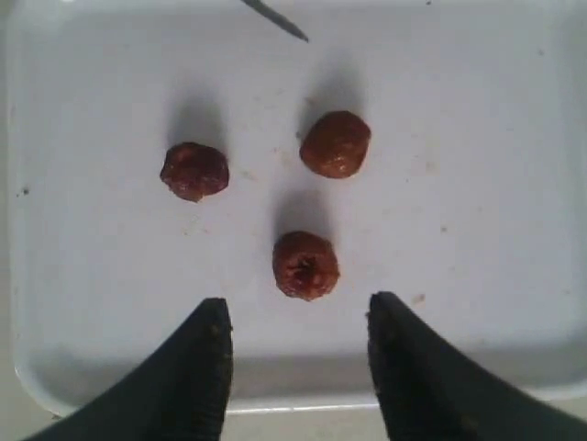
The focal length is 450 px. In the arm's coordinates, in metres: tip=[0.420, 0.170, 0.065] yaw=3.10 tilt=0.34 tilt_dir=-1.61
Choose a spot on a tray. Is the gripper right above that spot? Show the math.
Tray: at (461, 216)
Where the gripper would land: (292, 284)
Offset right in the picture: about 0.076 m
Offset up in the picture: about 0.027 m
Picture right, in the arm's axes = (cos(yaw), sin(yaw)) = (cos(3.10), sin(3.10)) = (-0.999, 0.042)
Picture up, in the arm's axes = (-sin(yaw), cos(yaw)) = (-0.042, -0.999)
Move = offset right * picture right + offset up * picture up = 0.076 * (-0.999, 0.042) + 0.027 * (-0.042, -0.999) = (-0.077, -0.024) m
Target = tip + move = (0.420, 0.170) + (-0.077, -0.024) = (0.343, 0.146) m
Distance to move = sqrt((-0.077)^2 + (-0.024)^2) = 0.081 m
Lined up (within 0.02 m)? 0.081 >= 0.02, so no
